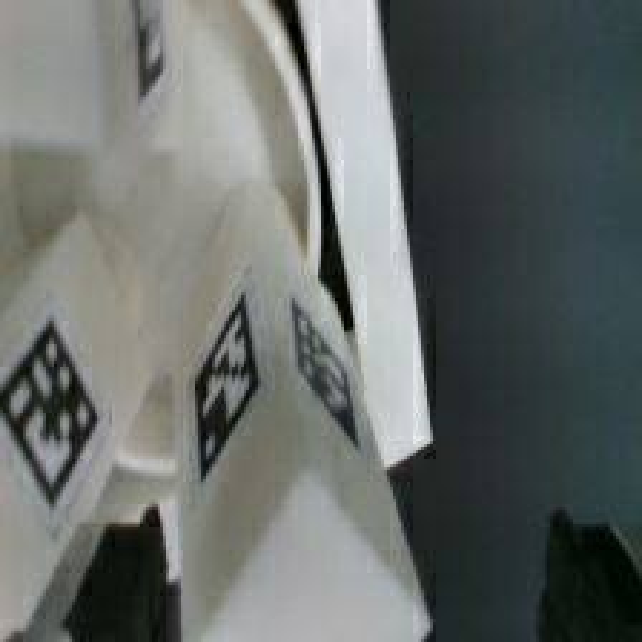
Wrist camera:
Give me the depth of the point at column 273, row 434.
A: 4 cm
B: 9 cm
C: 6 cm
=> B: 9 cm
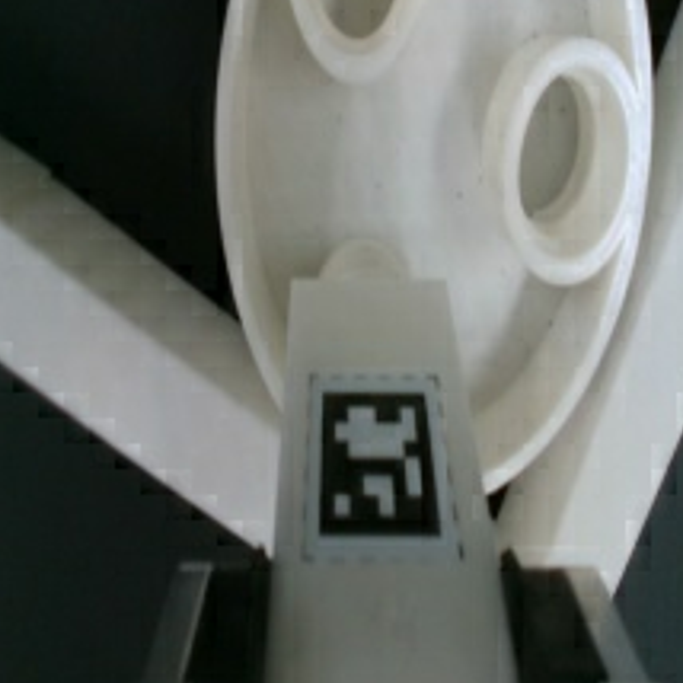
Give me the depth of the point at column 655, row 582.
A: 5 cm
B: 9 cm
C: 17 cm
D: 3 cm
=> C: 17 cm
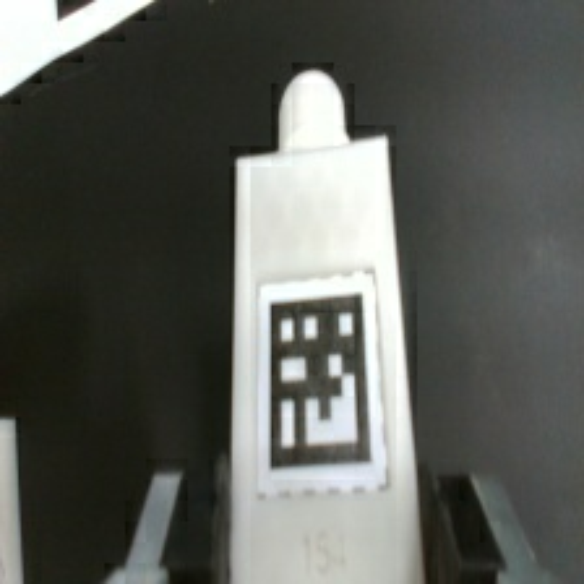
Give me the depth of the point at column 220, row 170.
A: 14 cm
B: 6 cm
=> A: 14 cm
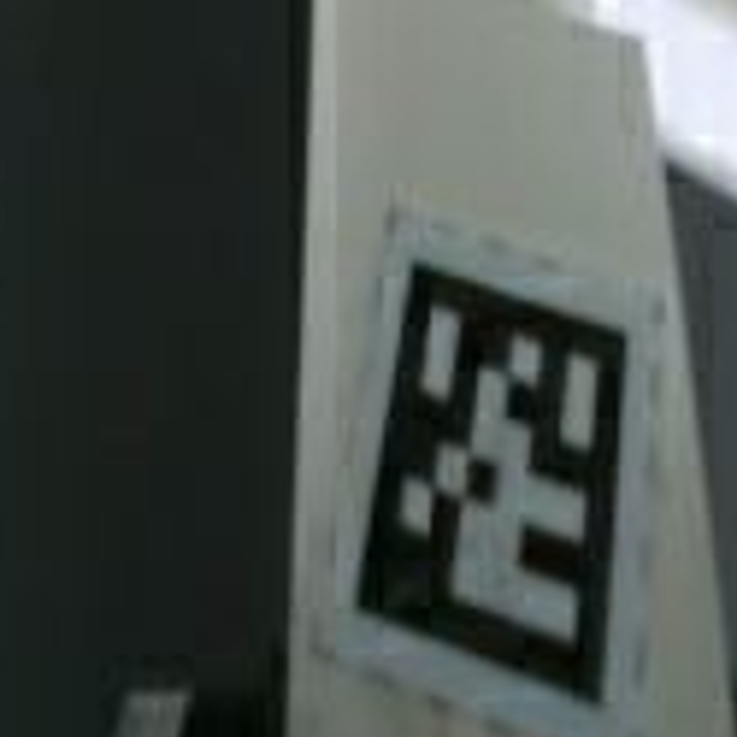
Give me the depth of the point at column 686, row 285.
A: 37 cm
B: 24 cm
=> B: 24 cm
